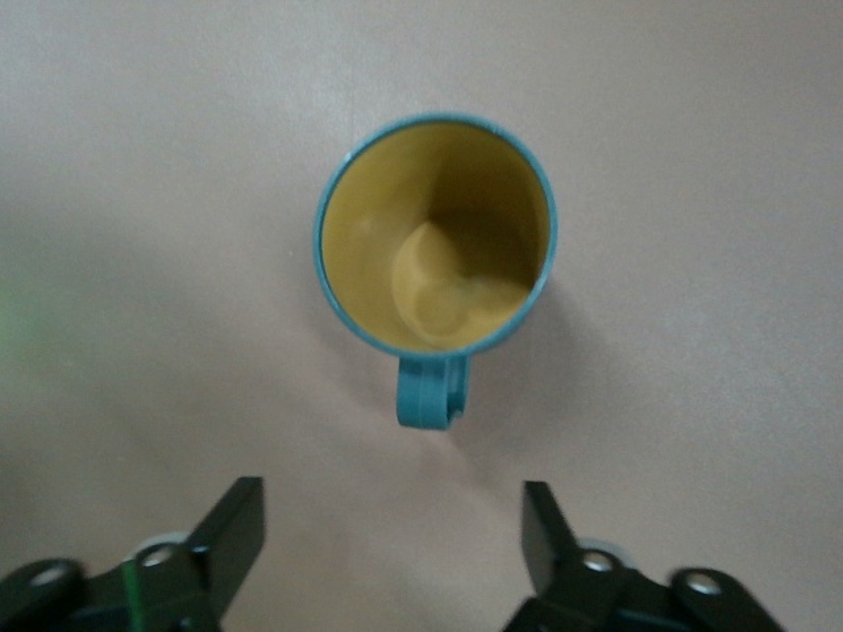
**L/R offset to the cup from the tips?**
Right 1.5 centimetres

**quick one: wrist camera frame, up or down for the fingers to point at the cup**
Up

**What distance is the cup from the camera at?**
26.3 centimetres

